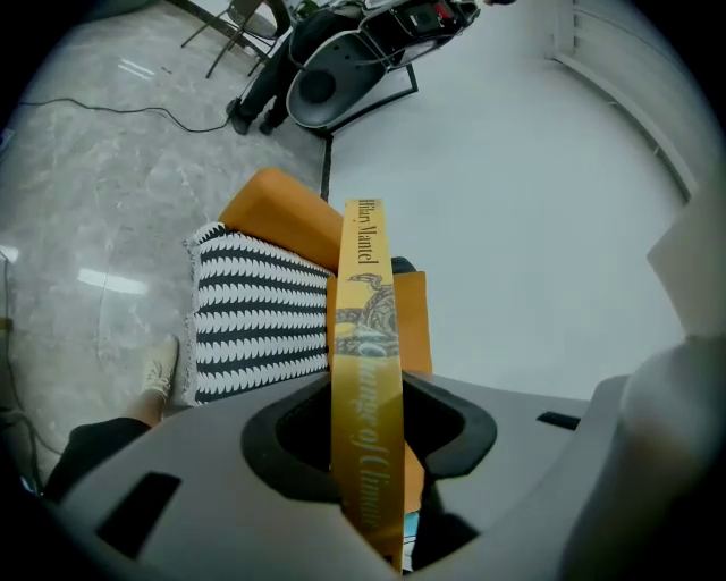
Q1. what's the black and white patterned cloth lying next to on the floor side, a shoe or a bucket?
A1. It's next to a light-colored shoe.

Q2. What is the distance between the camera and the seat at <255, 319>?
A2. Roughly 34 cm

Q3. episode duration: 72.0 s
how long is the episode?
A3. The episode is 72.0 s long.

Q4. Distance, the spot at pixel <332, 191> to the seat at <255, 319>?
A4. Roughly 109 cm

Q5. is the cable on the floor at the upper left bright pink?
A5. No, it's black.

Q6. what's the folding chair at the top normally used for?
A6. It's normally used for sitting on.

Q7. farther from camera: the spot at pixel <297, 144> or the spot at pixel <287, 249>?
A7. The spot at pixel <297, 144>

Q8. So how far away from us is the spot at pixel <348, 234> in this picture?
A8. Roughly 12 cm

